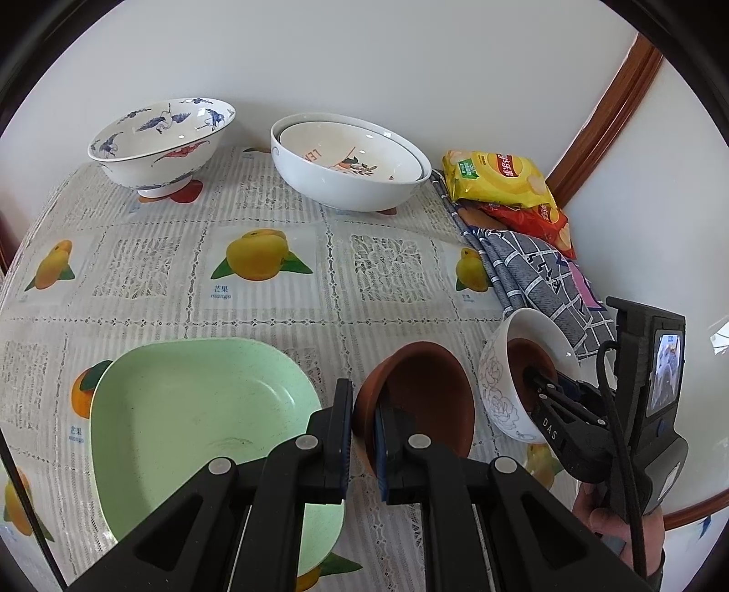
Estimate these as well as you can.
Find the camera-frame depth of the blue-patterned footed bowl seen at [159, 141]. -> around 24.6 cm
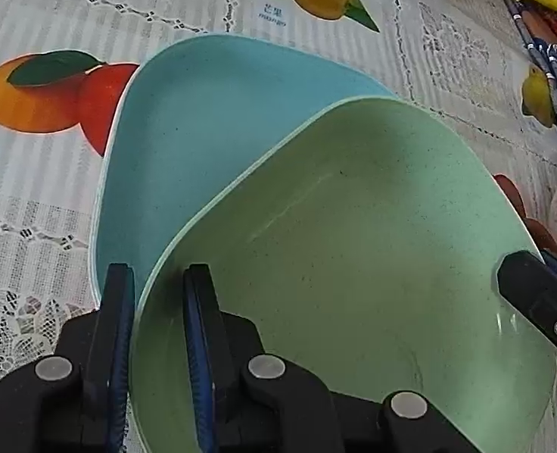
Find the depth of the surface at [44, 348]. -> around 14.2 cm
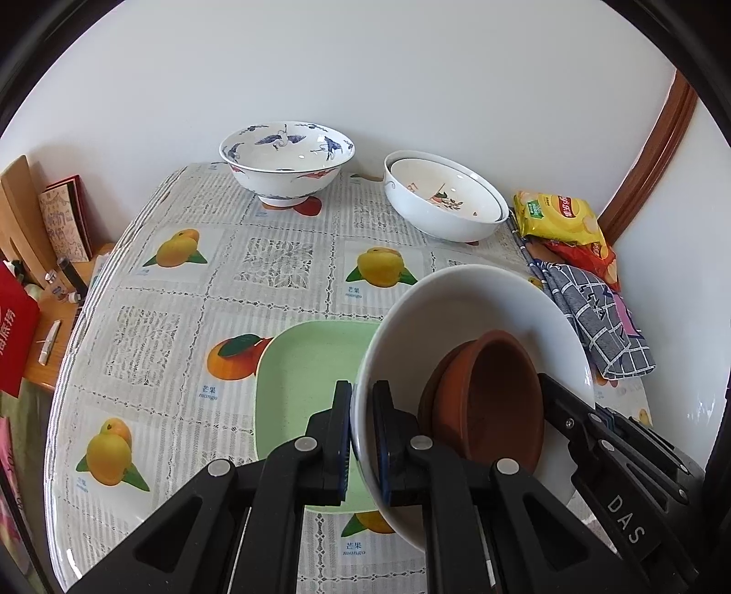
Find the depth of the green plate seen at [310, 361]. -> around 22.6 cm
